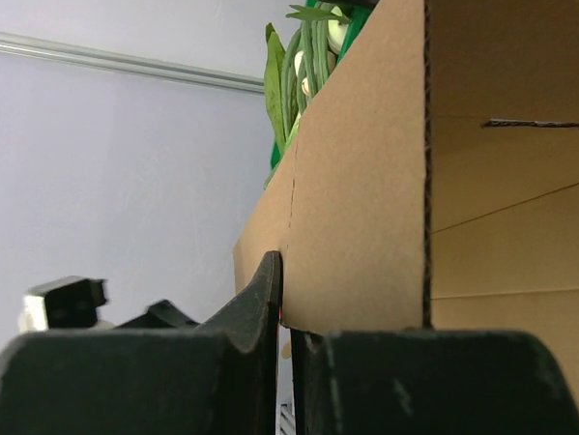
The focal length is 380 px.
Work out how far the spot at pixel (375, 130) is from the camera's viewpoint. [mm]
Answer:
75 millimeters
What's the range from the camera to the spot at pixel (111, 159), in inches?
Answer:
31.3 inches
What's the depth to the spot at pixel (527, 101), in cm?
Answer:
13.0 centimeters
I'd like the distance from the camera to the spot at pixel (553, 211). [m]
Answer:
0.222 meters
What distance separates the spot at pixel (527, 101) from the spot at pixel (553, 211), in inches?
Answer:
4.9 inches
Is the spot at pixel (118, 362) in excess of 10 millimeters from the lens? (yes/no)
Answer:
yes
